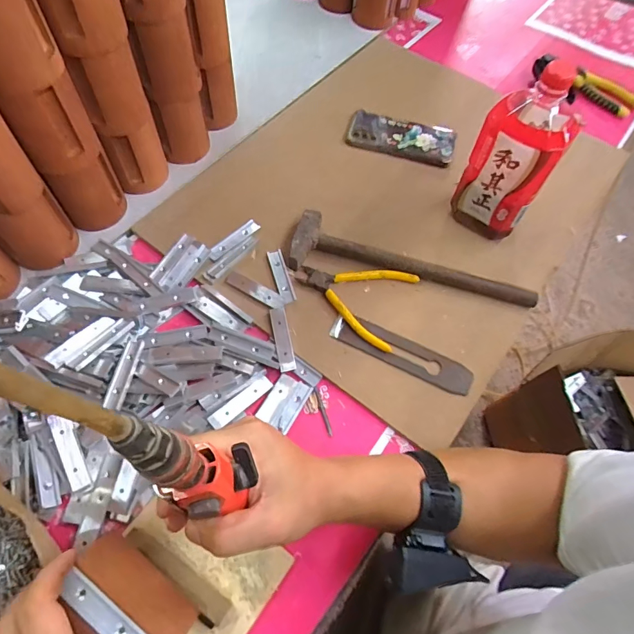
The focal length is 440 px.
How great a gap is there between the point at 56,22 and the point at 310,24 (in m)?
0.511

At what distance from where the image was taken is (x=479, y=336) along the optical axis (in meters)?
0.523

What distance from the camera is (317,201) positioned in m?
0.605

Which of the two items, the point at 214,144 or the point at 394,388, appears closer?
the point at 394,388

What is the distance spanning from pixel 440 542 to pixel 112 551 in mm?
261

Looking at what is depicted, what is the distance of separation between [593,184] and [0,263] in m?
0.755

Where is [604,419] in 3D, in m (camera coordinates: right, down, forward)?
(0.662, 0.237, 1.002)

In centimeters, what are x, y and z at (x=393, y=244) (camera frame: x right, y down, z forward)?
(10.4, -9.9, 59.2)

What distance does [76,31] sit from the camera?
407mm

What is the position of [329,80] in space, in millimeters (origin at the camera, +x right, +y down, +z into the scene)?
(21, -387, 711)

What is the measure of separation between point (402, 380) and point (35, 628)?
0.371 metres

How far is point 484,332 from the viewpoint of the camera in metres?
0.524

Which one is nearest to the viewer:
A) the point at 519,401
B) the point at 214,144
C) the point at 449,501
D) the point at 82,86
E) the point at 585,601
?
the point at 585,601

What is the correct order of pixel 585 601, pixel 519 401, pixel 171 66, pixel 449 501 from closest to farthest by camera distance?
pixel 585 601, pixel 449 501, pixel 171 66, pixel 519 401

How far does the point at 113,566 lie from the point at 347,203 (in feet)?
1.602

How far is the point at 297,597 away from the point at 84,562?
0.190 metres

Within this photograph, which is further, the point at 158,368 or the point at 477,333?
the point at 477,333

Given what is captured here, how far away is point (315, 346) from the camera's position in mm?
511

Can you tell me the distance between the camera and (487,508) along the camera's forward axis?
36.5 cm

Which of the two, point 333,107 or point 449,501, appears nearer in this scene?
point 449,501

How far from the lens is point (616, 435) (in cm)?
100.7

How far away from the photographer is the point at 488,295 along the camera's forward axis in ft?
1.736

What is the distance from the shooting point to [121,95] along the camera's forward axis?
18.81 inches
